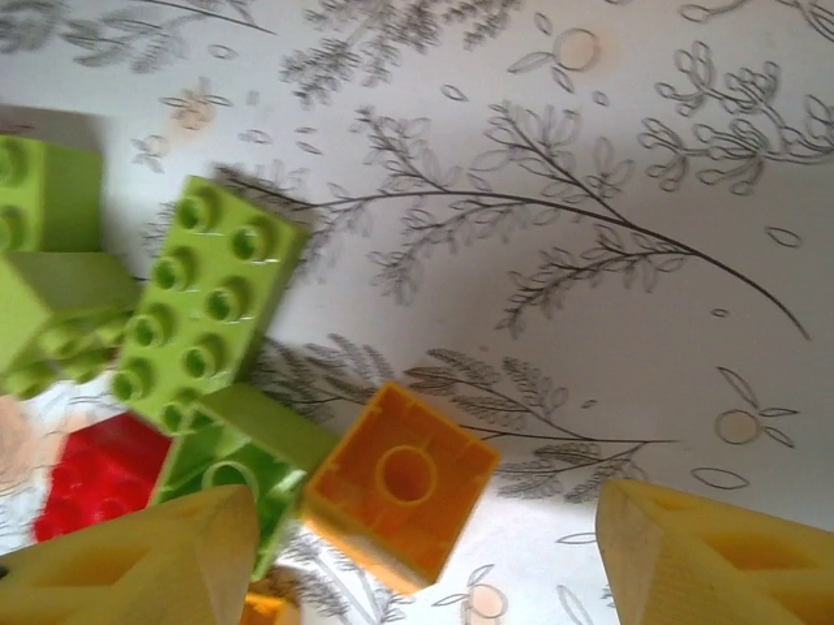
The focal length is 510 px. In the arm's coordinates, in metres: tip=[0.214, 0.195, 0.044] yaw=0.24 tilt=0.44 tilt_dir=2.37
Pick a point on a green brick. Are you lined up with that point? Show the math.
Green brick: at (50, 182)
Going straight down, the gripper lands at: (445, 470)
Error right in the image ≈ -0.097 m
Error up in the image ≈ 0.067 m
Image right, in the arm's axes = (cos(yaw), sin(yaw)) = (cos(0.24), sin(0.24)) = (0.971, 0.238)
Image up, in the arm's axes = (-sin(yaw), cos(yaw)) = (-0.238, 0.971)
Move = error right × image right + error up × image up = -0.097 × (0.971, 0.238) + 0.067 × (-0.238, 0.971) = (-0.110, 0.042) m
Target = tip + move = (0.214, 0.195) + (-0.110, 0.042) = (0.104, 0.237) m
Length of the move = √((-0.110)² + 0.042²) = 0.118 m
Lined up (within 0.02 m)? 0.118 ≥ 0.02, so no
